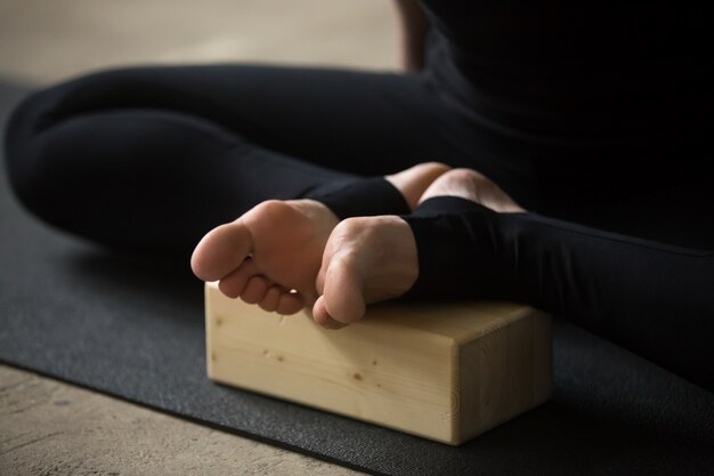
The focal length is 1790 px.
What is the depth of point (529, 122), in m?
1.374
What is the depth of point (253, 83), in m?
1.527
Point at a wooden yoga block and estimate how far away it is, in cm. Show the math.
Position in the image: (390, 362)
Edge pixels: (209, 348), (551, 372)
Size in the image = sqrt((551 - 209)**2 + (372 - 348)**2) = 343 px
Actual size ~ 24.0 cm
Distance = focal length * actual size / size in the image = 1790 * 24.0 / 343 = 125.2 cm
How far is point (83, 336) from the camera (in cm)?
143.4
